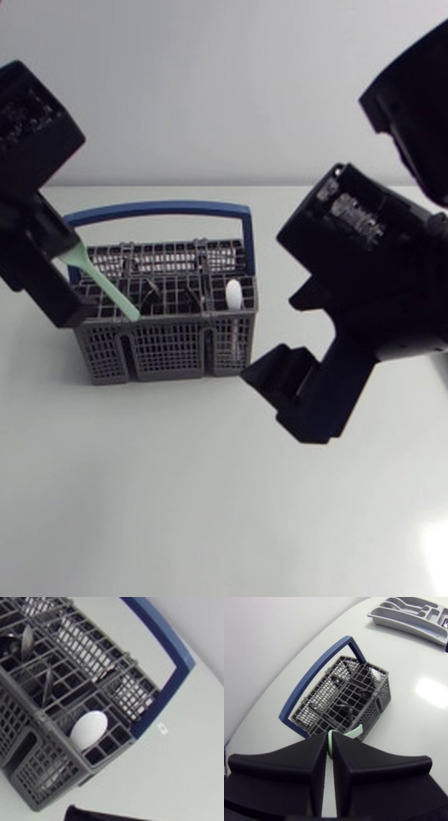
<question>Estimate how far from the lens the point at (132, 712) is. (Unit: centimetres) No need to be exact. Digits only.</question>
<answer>33</answer>
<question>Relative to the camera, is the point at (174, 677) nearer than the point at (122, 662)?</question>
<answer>yes</answer>
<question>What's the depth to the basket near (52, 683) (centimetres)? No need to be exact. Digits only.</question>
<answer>30</answer>
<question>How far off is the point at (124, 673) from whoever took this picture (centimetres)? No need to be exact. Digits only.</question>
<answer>36</answer>
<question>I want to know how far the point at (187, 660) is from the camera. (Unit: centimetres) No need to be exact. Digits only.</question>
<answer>27</answer>
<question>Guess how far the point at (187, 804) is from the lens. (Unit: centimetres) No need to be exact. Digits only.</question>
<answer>48</answer>
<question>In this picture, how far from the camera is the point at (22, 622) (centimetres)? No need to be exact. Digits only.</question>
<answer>33</answer>
